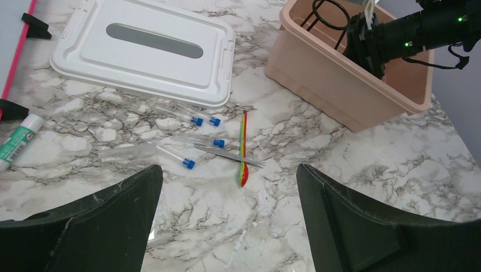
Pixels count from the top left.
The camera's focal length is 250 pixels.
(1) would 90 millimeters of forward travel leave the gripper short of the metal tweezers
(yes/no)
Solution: Yes.
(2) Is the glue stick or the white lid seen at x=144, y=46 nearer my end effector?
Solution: The glue stick.
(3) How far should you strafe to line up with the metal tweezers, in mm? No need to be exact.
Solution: 24 millimeters to the left.
